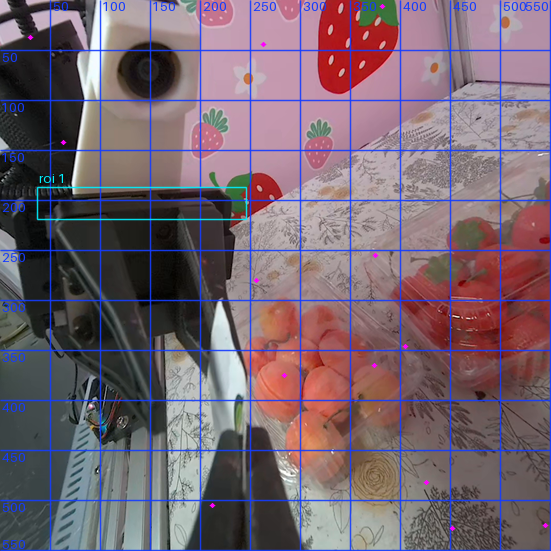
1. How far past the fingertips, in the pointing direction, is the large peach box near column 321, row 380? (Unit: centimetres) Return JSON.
{"result_cm": 16.5}
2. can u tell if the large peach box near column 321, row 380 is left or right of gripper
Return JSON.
{"result": "right"}
